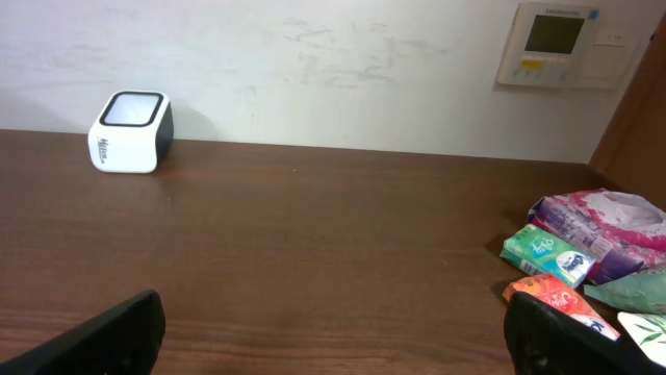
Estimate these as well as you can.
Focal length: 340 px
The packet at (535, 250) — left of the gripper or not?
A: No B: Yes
A
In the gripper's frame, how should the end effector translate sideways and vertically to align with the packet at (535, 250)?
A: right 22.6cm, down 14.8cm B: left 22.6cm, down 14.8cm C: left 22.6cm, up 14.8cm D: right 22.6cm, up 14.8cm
A
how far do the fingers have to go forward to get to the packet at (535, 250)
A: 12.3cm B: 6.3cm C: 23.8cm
C
